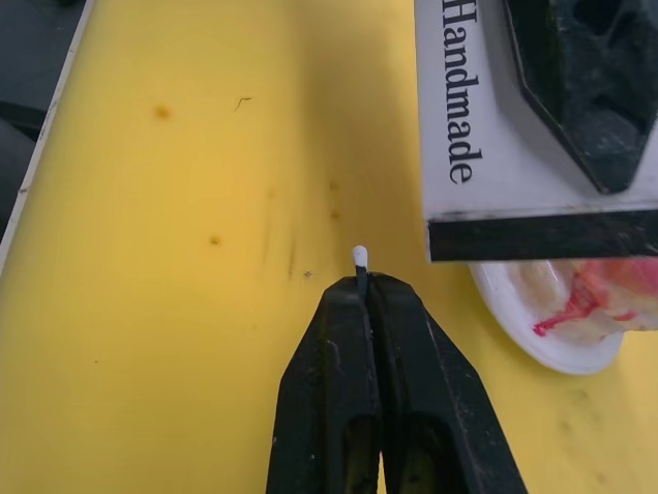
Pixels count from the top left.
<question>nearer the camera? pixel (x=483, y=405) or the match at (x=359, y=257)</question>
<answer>Should be pixel (x=483, y=405).</answer>
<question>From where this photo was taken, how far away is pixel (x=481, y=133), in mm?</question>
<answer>98 mm, roughly.</answer>
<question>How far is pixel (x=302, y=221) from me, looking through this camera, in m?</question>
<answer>It's roughly 0.168 m from the lens.</answer>
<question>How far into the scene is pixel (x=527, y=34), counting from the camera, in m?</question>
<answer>0.088 m or so.</answer>
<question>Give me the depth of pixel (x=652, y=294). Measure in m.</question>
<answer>Maybe 0.159 m.</answer>
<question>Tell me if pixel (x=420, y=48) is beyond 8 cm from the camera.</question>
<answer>Yes</answer>
